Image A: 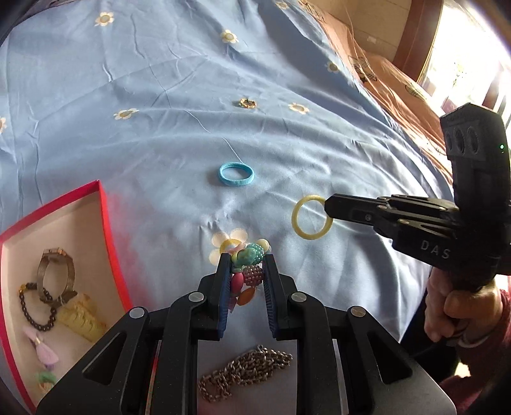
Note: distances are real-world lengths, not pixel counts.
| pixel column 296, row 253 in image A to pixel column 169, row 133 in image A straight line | 8.8 in. |
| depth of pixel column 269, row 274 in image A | 3.8 in. |
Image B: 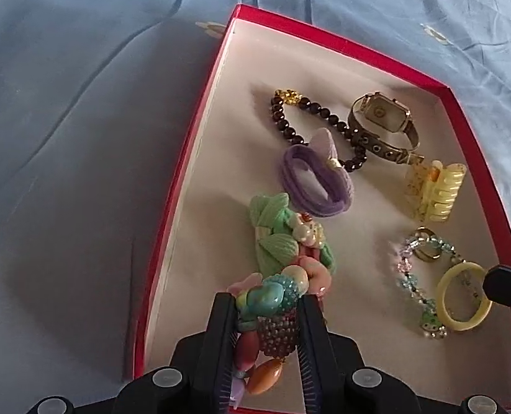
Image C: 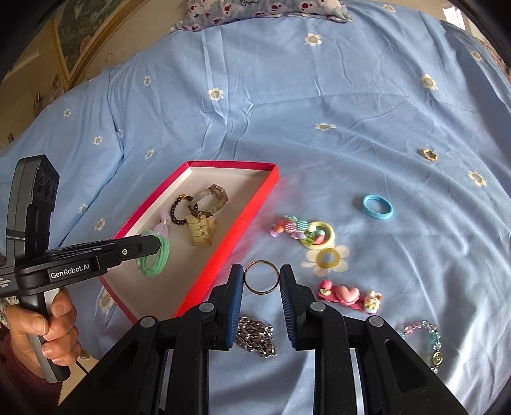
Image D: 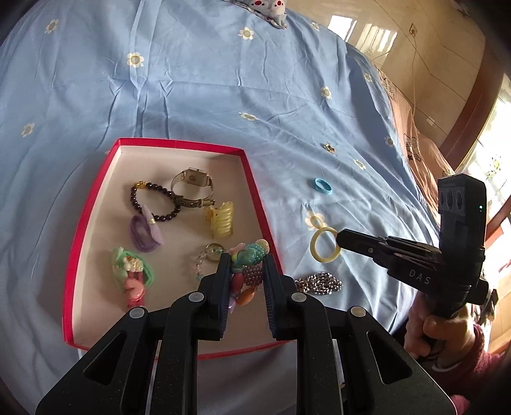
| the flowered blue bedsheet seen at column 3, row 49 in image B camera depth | 9.0 in. |
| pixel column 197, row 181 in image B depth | 7.7 in. |
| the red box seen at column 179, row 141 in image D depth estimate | 11.1 in. |
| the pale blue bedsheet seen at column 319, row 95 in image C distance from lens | 15.8 in. |
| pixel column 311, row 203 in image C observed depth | 9.7 in. |
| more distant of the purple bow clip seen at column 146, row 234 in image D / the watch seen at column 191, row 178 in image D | The watch. |
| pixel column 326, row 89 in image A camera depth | 18.2 in. |
